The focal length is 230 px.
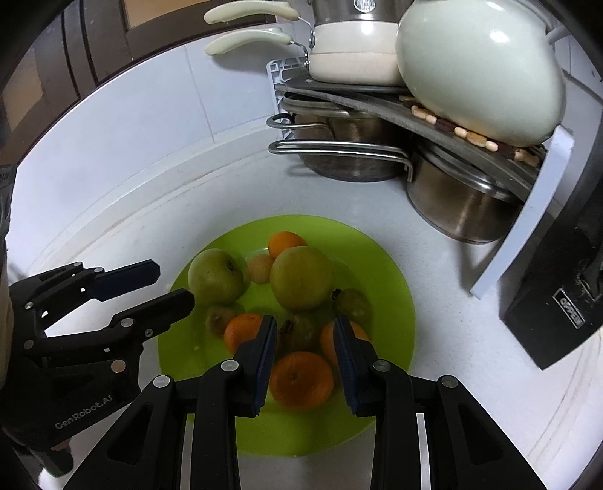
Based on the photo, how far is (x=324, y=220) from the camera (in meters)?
0.23

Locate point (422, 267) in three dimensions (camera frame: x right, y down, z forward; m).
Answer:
(0.115, 0.009, 0.208)

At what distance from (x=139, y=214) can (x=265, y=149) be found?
266mm

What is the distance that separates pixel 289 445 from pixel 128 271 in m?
0.16

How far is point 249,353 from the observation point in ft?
0.29

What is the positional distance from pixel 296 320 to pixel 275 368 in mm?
38

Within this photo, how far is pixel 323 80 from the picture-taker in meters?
0.23

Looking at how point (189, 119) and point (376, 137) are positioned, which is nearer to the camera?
point (376, 137)

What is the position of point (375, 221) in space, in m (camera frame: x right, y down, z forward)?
(0.080, -0.043, 0.254)

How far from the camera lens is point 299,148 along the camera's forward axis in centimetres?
24.5

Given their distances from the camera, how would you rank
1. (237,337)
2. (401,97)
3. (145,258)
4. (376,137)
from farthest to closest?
(145,258)
(376,137)
(401,97)
(237,337)

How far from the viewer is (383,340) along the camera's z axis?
15.8cm

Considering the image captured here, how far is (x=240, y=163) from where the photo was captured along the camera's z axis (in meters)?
0.38

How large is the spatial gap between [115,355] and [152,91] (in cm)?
38.1

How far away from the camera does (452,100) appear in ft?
0.35

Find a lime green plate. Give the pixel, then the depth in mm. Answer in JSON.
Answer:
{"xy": [384, 302], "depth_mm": 175}

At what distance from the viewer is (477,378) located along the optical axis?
5.24 inches

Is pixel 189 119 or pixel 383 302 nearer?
pixel 383 302

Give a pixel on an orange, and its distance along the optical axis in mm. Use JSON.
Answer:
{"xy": [302, 381], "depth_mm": 124}
